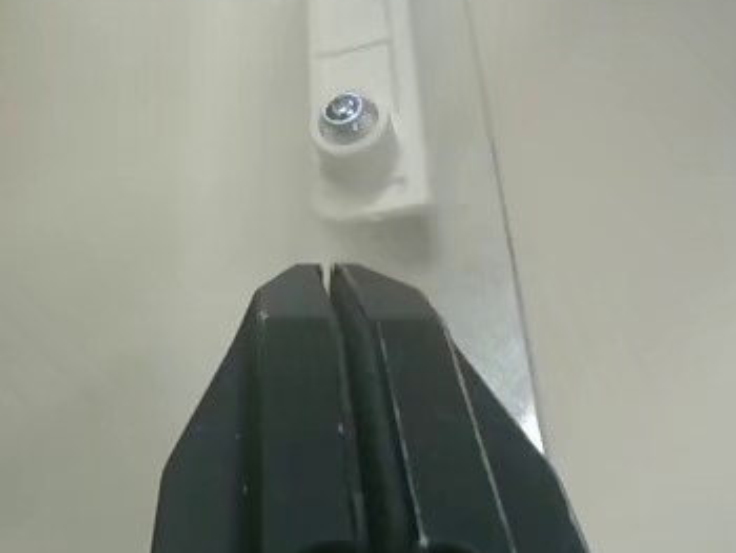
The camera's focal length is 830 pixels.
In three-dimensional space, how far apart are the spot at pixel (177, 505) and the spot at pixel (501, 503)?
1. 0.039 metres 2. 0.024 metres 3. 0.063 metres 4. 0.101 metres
2
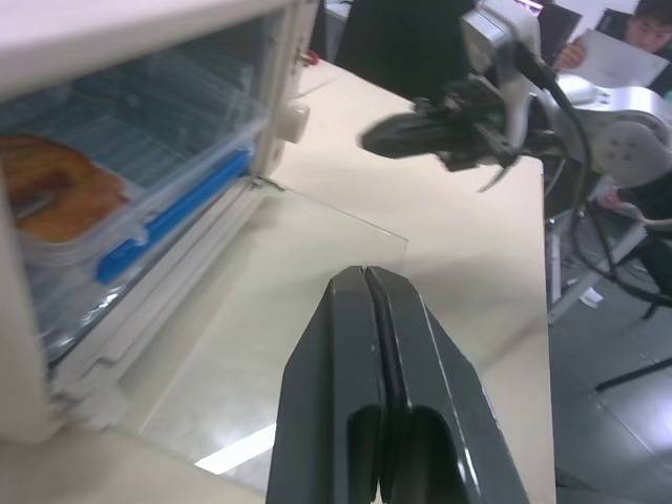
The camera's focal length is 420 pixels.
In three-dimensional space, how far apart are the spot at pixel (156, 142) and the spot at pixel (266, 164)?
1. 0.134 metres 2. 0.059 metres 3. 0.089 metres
3
